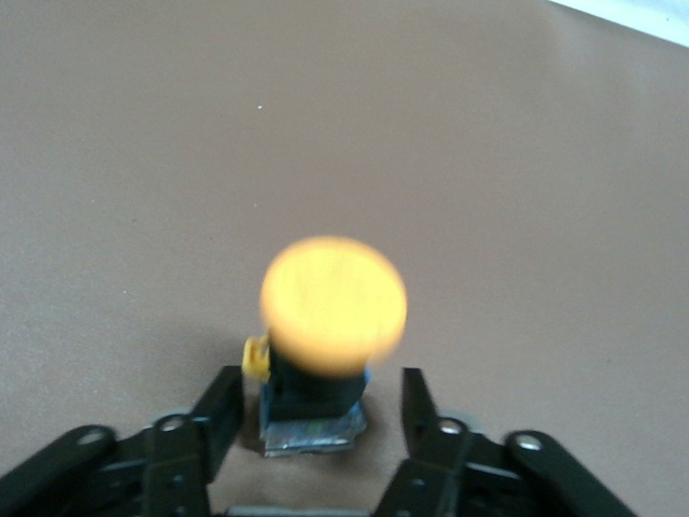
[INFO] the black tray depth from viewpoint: Not visible
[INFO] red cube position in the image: No red cube in this image
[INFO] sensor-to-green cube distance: Green cube not found
